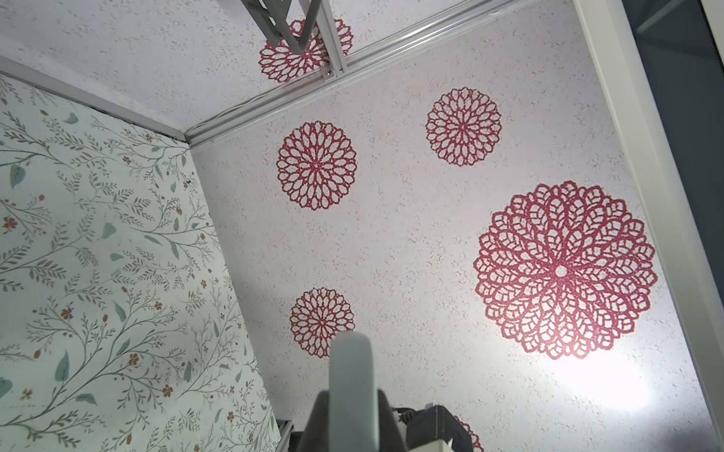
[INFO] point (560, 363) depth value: 72 cm.
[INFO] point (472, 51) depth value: 72 cm.
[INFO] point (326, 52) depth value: 68 cm.
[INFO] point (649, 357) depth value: 70 cm.
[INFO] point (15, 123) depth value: 37 cm.
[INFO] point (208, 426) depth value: 51 cm.
